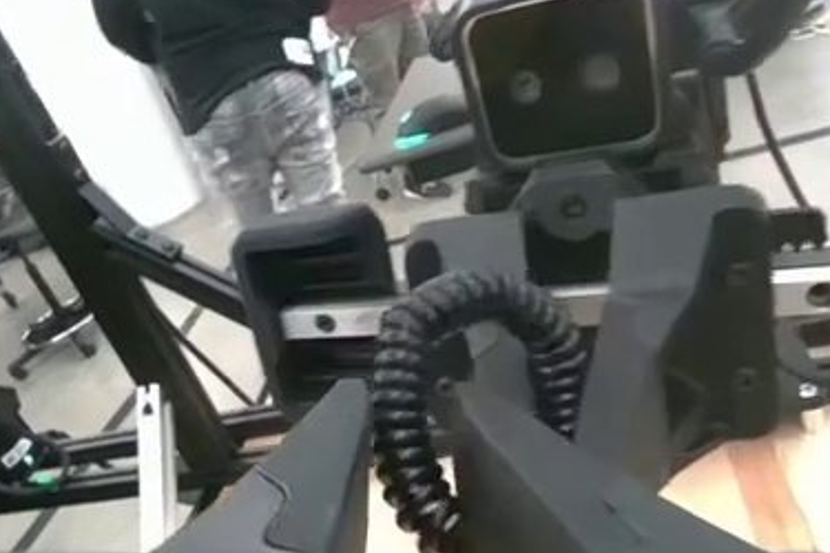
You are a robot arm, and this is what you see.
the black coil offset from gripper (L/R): Right by 0.4 inches.
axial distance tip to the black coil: 0.6 inches.
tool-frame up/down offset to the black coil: Up by 0.4 inches.
